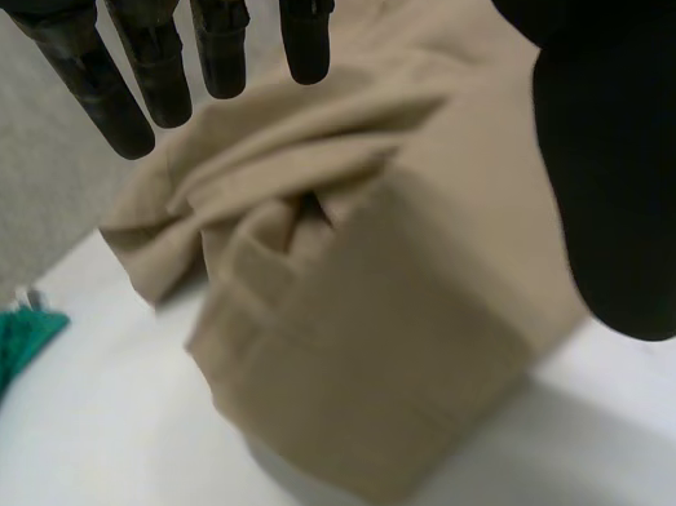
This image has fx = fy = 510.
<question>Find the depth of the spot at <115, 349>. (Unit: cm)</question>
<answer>32.8cm.</answer>
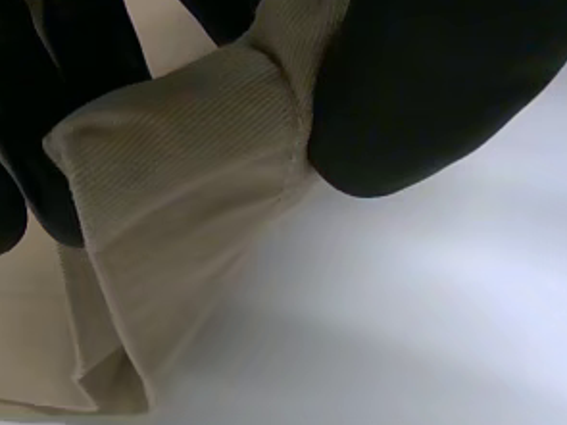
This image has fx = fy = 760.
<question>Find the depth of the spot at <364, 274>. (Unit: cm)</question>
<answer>23.5cm.</answer>
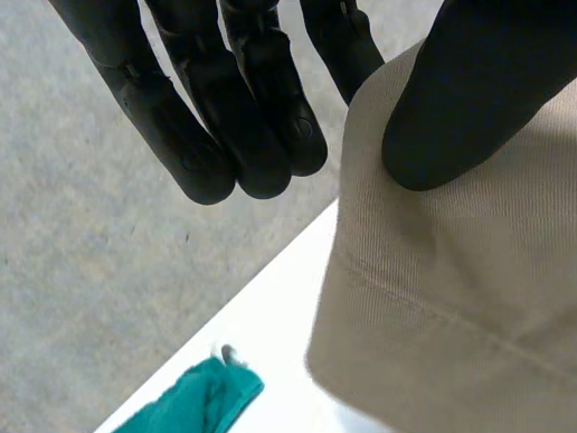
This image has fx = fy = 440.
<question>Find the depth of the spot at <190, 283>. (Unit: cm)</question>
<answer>56.5cm.</answer>
